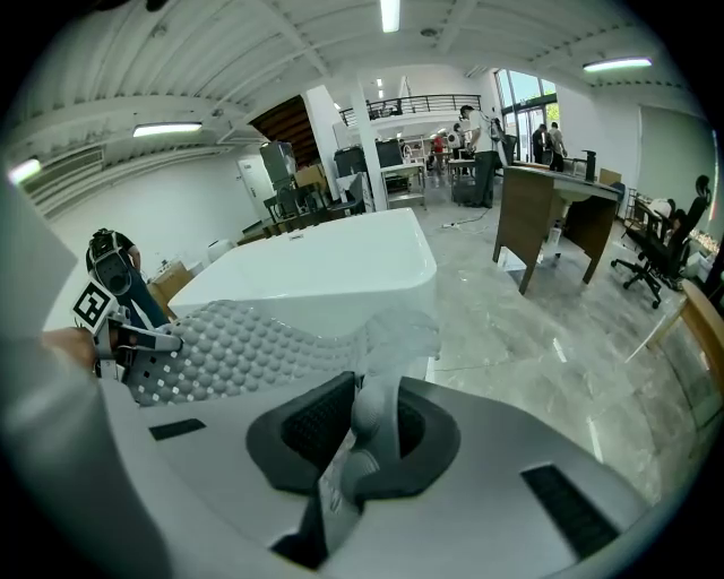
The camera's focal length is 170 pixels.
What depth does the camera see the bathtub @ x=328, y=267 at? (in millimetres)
1064
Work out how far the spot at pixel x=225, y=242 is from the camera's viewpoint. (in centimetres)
292.7
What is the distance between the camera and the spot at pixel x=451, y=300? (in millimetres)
1014
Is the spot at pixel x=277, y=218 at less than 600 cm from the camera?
yes
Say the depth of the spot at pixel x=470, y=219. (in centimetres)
201.3
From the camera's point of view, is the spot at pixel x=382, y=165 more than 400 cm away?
no
